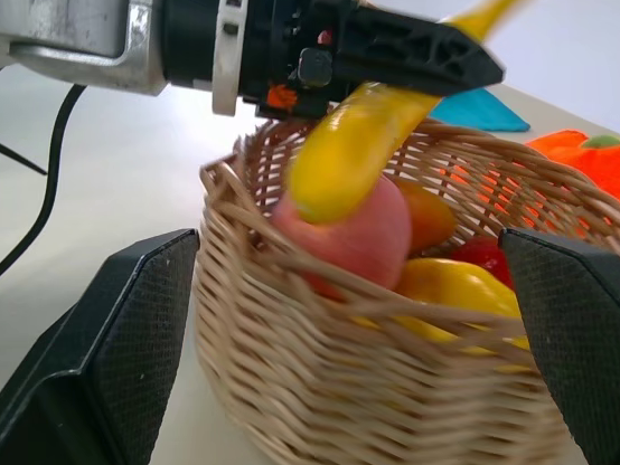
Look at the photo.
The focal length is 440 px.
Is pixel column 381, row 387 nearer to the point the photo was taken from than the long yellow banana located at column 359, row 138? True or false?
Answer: true
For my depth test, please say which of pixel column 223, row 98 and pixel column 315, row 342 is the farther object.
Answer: pixel column 223, row 98
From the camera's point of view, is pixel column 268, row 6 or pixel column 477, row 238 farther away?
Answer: pixel column 477, row 238
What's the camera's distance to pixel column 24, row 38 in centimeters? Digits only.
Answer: 14.7
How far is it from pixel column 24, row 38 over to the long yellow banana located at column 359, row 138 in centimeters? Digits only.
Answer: 12.0
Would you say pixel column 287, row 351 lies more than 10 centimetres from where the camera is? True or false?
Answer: true
